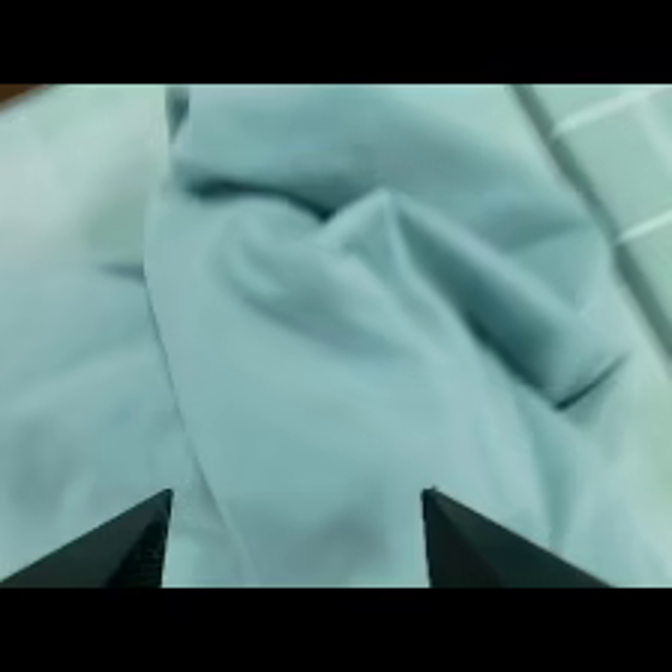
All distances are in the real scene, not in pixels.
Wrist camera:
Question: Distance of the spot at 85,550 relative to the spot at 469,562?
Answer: distance from the spot at 469,562 to the spot at 85,550 is roughly 8.7 centimetres

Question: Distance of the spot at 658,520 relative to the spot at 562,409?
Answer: distance from the spot at 562,409 to the spot at 658,520 is roughly 5.5 centimetres

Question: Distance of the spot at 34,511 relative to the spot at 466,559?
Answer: distance from the spot at 466,559 to the spot at 34,511 is roughly 19.7 centimetres

